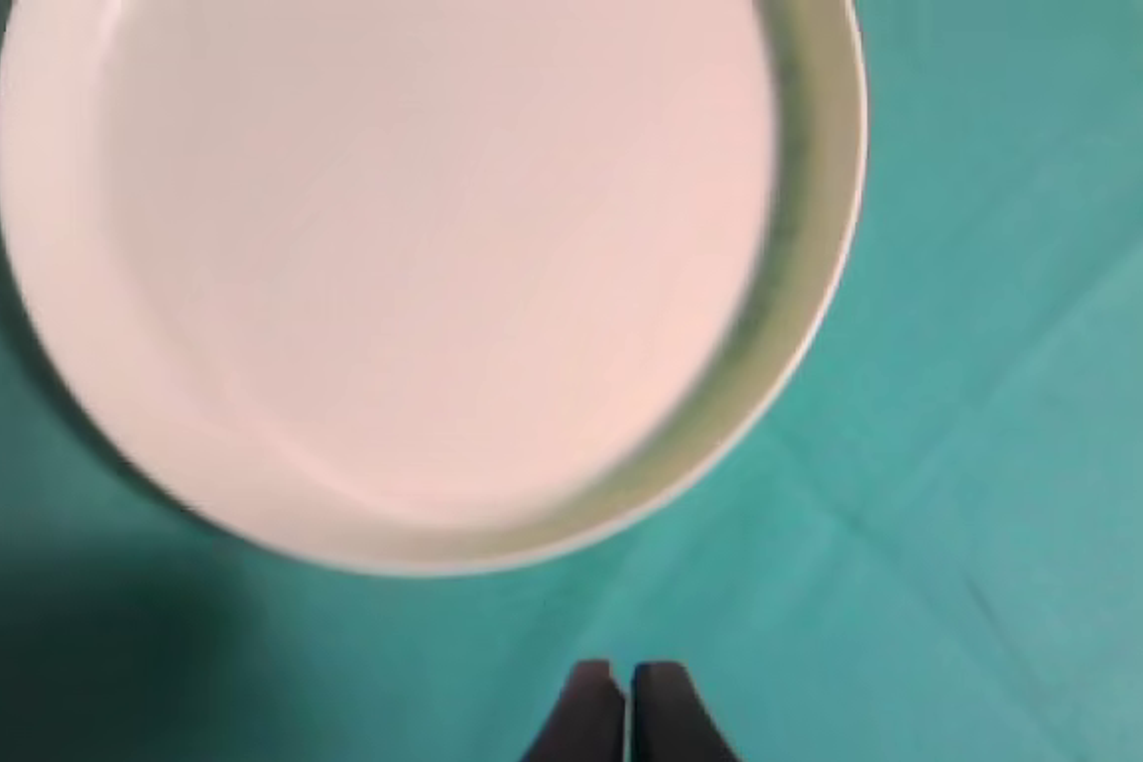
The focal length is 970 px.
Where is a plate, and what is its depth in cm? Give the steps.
Pixel: (417, 260)
Endpoints: (18, 286), (834, 286)
Span in the image = 834 - 18 = 816 px
True span ≈ 18.2 cm
Distance = focal length * true span / span in the image = 970 * 18.2 / 816 = 21.6 cm
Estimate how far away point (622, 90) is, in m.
0.236
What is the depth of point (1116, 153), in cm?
24.9
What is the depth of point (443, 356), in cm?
23.2
